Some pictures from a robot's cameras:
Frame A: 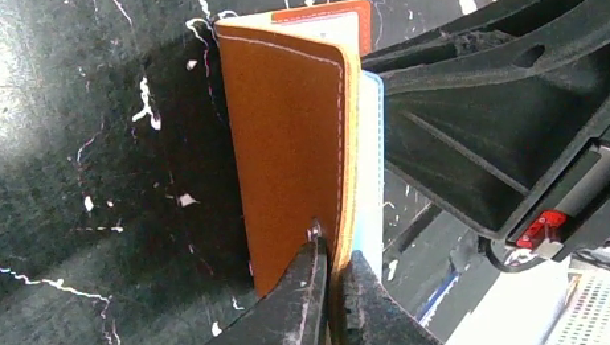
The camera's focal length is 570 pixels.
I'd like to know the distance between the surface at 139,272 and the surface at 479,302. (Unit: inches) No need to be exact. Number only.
14

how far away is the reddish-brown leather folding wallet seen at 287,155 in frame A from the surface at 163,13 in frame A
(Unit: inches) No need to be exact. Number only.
2

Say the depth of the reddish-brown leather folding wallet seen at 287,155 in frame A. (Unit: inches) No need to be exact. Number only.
6

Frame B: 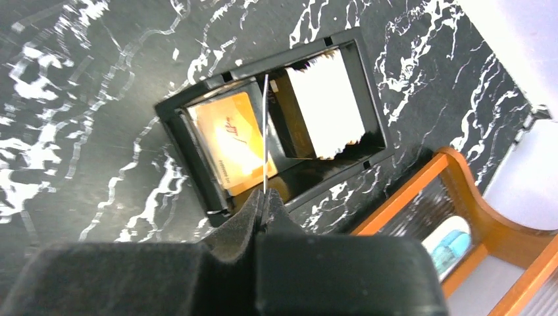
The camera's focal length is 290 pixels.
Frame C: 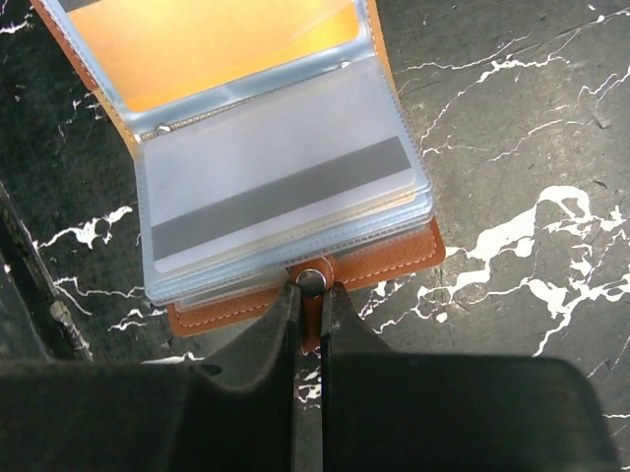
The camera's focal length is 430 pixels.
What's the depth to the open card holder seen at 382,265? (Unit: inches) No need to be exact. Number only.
5

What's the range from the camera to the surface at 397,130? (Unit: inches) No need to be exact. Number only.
5

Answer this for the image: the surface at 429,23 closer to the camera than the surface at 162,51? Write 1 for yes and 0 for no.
0

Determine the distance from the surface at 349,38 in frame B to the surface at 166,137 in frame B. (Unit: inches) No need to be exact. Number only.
7

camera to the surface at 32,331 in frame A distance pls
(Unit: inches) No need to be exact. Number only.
6

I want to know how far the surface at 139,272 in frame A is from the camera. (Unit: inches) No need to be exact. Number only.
7

